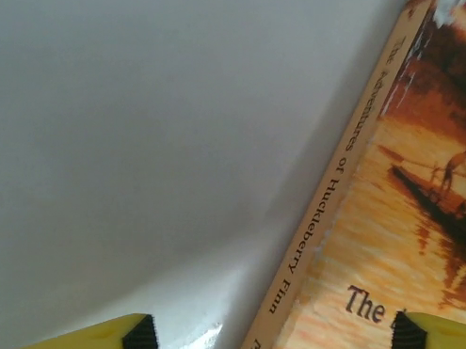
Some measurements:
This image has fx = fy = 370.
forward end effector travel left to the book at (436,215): 3.9 cm
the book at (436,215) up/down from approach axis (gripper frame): up 1.2 cm
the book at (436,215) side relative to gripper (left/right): right
